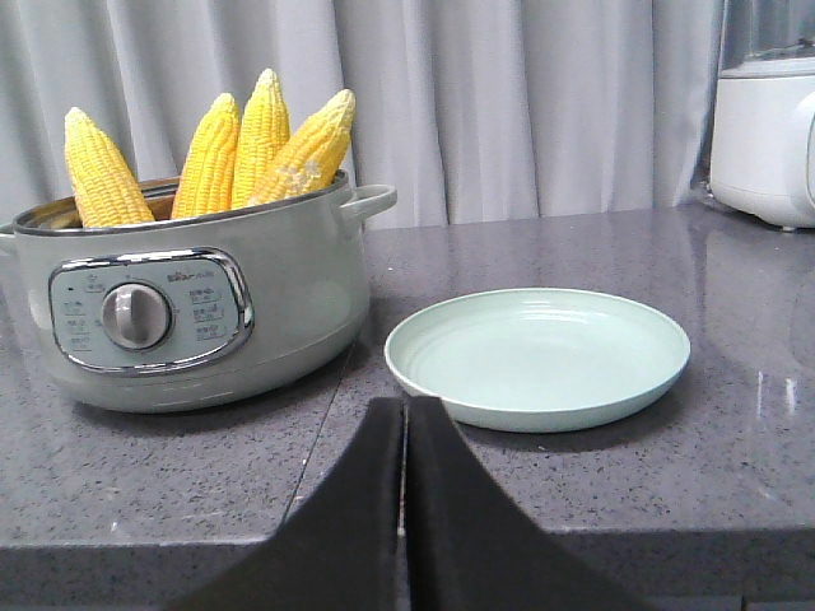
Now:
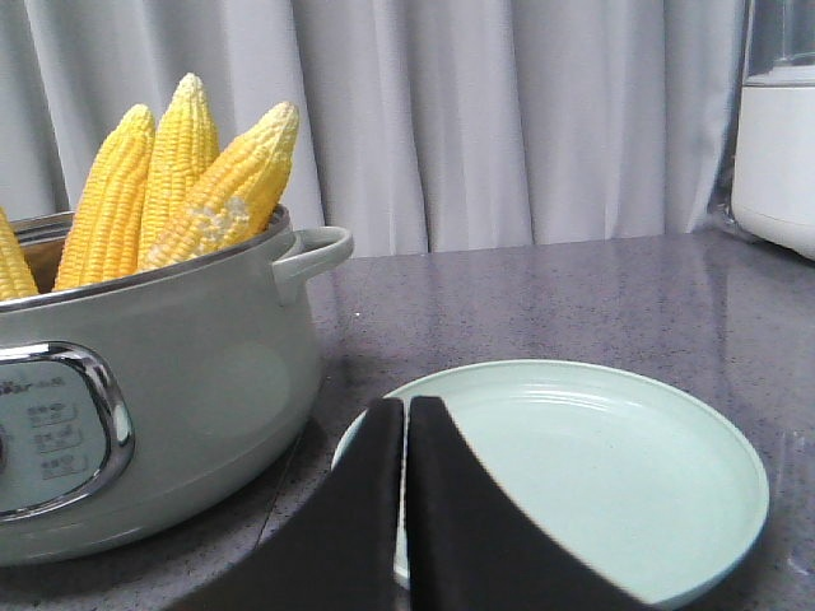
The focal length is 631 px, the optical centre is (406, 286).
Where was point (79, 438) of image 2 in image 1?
[221, 313]
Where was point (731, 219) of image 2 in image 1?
[710, 194]
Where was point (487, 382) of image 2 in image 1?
[496, 305]
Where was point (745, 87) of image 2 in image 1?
[720, 79]
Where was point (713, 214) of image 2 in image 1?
[695, 190]
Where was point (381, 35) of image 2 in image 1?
[409, 36]
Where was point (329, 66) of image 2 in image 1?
[364, 63]
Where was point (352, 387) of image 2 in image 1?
[389, 316]
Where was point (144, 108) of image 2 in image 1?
[229, 96]
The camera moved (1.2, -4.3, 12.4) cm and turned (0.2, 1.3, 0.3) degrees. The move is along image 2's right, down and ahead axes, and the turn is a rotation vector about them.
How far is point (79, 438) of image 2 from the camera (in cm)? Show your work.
In image 1: (221, 313)
Lens distortion: small
Corrected for the turn = (221, 313) rotated by (-0.2, -1.3, -0.3) degrees = (205, 316)
Disparity in x = 205 - 79 = 126 px
Pixels from centre = 205 - 406 = -201 px
Depth = (focal length * move right - pixels from centre * move ahead) / disparity = (631 * 1.2 - (-201) * 12.4) / 126 = (757.2 - (-2492.4)) / 126 = 3249.6 / 126 = 25.8 cm
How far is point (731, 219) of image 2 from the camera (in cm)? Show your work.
In image 1: (710, 194)
Lens distortion: small
Corrected for the turn = (710, 194) rotated by (-0.2, -1.3, -0.3) degrees = (692, 196)
Disparity in x = 692 - 731 = -39 px
Pixels from centre = 692 - 406 = 286 px
Depth = (focal length * move right - pixels from centre * move ahead) / disparity = (631 * 1.2 - 286 * 12.4) / (-39) = (757.2 - 3546.4) / (-39) = -2789.2 / (-39) = 71.5 cm
